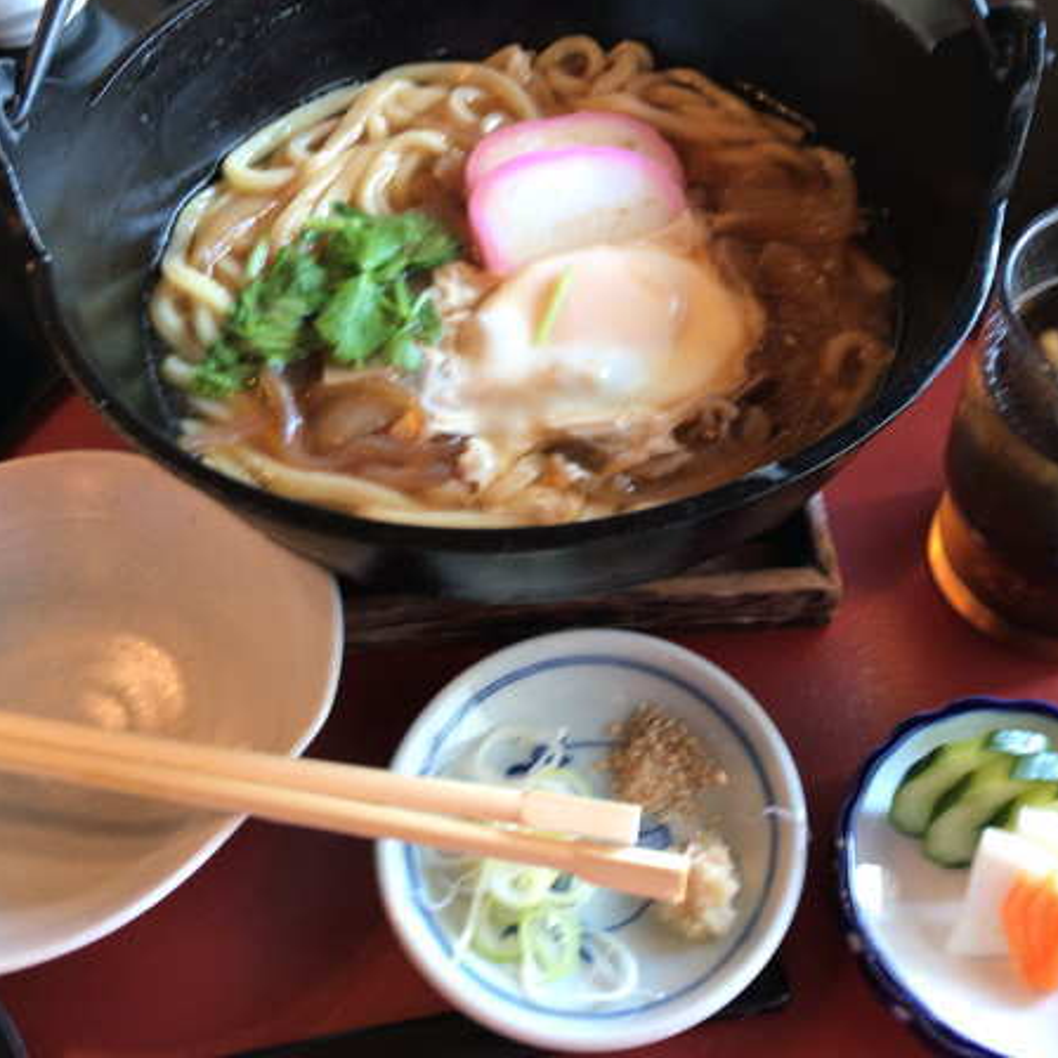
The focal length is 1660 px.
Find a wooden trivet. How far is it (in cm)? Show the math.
Location: (664, 605)
Endpoints: (348, 634), (834, 572)
Apparent size = sqrt((834 - 348)**2 + (634 - 572)**2) = 490 px
Real size ~ 11.2 cm
Depth = focal length * real size / apparent size = 1660 * 11.2 / 490 = 37.9 cm
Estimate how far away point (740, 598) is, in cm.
37.8
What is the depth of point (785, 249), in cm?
41.8
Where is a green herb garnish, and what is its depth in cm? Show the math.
Location: (331, 298)
Endpoints: (194, 371), (454, 242)
Apparent size = sqrt((454 - 194)**2 + (371 - 242)**2) = 290 px
Real size ~ 6.9 cm
Depth = focal length * real size / apparent size = 1660 * 6.9 / 290 = 39.5 cm
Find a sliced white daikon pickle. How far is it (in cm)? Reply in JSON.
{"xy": [1000, 884], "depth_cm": 32.6}
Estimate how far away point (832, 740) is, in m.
0.37
